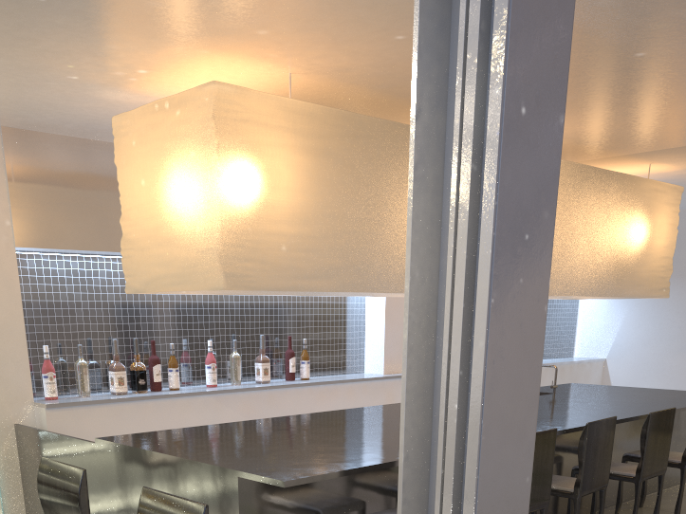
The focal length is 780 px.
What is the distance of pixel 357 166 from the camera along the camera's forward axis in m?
2.24

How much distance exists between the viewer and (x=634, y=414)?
2674 mm

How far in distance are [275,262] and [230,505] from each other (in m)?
0.62

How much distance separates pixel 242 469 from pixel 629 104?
4.96 ft

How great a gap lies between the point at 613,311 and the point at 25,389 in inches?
144

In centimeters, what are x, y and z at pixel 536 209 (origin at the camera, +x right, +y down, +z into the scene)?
(27, -6, 124)

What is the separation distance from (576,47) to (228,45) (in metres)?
0.74

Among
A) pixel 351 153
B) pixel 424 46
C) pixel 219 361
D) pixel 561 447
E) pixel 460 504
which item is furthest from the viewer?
pixel 219 361

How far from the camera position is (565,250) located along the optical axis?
9.68 feet

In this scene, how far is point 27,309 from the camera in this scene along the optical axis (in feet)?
9.04

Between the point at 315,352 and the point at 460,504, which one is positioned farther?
the point at 315,352

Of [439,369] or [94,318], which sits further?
[94,318]

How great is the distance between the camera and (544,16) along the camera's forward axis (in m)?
1.24

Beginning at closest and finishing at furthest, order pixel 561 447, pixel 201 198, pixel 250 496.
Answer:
pixel 250 496, pixel 201 198, pixel 561 447

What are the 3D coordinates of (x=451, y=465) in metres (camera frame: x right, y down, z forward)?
(0.17, 0.30, 1.19)

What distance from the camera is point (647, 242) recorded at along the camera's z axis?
335 cm

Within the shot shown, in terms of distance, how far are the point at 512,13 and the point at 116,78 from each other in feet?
4.06

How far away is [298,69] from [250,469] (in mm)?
941

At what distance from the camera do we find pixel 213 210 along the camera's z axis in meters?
1.94

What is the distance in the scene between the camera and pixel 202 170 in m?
1.97

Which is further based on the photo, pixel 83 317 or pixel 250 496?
pixel 83 317

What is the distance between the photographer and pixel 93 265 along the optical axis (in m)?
2.94

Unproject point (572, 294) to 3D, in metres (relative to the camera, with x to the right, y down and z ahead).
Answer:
(0.81, 0.13, 2.99)
